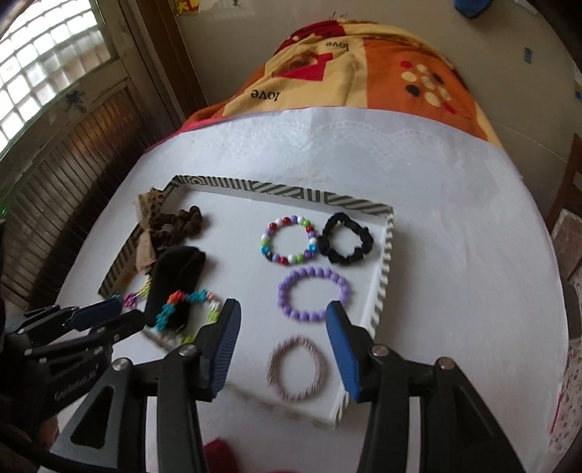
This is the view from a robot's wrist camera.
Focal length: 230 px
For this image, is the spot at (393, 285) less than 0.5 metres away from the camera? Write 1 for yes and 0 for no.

1

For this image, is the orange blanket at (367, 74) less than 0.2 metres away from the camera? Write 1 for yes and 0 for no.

0

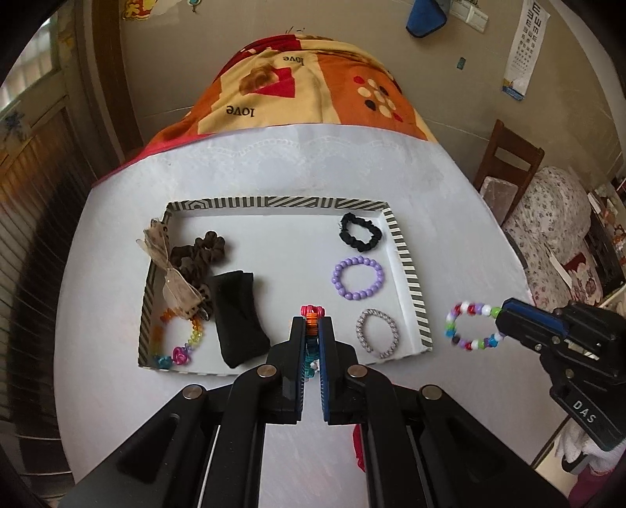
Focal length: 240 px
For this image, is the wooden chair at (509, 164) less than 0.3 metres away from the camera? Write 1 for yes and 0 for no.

0

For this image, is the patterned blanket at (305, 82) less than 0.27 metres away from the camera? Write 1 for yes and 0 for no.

0

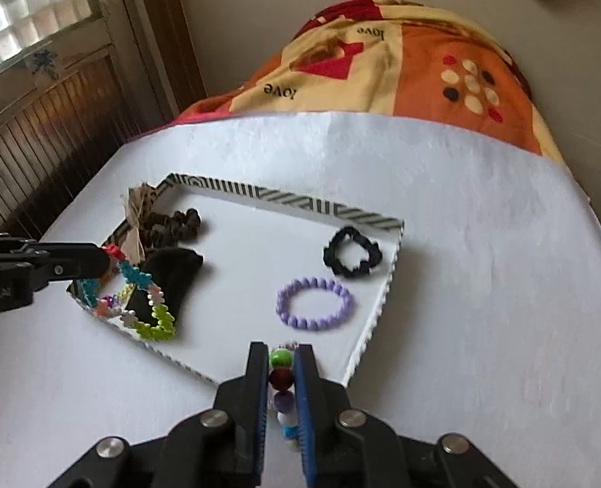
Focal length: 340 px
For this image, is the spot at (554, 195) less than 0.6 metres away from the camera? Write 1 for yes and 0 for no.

1

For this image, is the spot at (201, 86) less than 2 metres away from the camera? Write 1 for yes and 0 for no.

1

